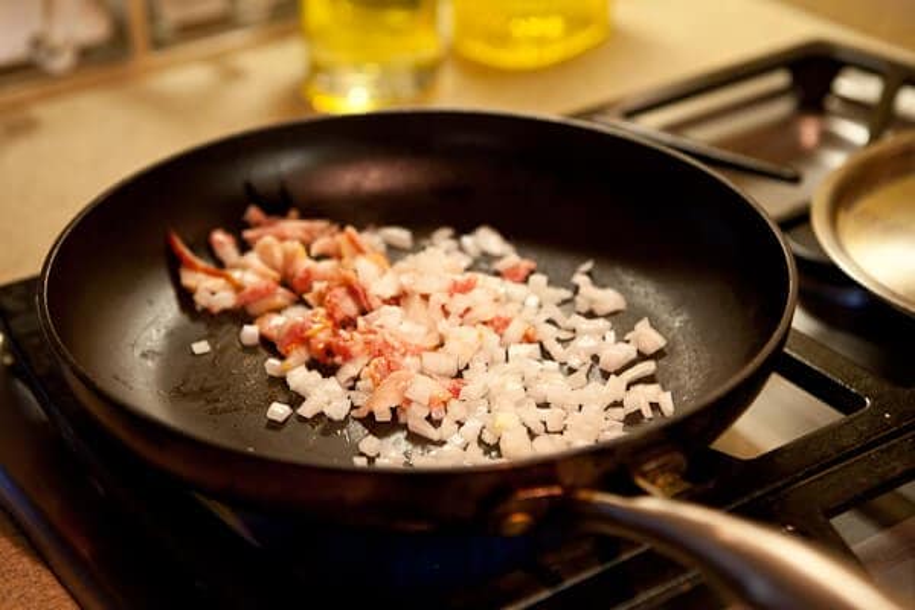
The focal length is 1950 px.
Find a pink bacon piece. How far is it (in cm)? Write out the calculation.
Pixel: (199, 261)
Endpoints: (168, 241), (243, 287)
Span in the image = √((243 − 168)² + (287 − 241)²) = 88 px
Actual span ≈ 3.6 cm
Depth = focal length × actual span ÷ span in the image = 1950 × 3.6 ÷ 88 = 79.8 cm
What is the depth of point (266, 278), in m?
0.808
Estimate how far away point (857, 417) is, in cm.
72.0
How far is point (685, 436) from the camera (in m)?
0.651
